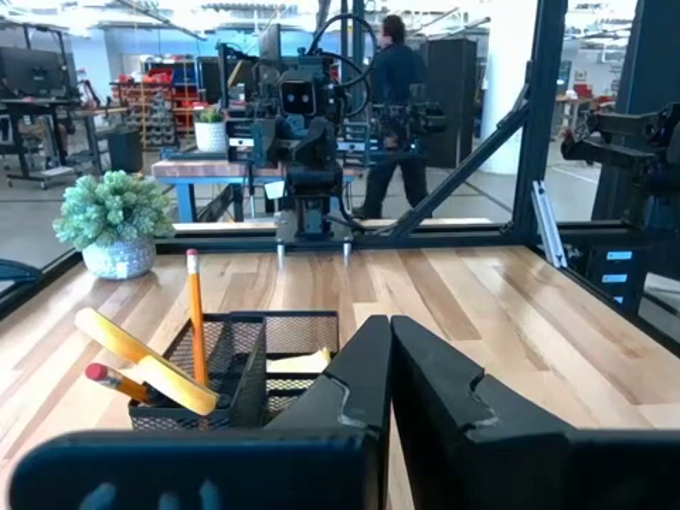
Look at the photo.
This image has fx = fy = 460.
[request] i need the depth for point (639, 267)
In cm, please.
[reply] About 80.9 cm
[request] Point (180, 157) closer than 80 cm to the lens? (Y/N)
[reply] N
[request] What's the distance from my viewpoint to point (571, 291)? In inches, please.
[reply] About 24.0 in
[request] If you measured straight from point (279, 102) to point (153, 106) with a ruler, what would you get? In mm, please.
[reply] About 4595 mm
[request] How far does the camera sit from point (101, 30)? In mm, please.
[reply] About 4595 mm
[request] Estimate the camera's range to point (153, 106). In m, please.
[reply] About 4.622 m
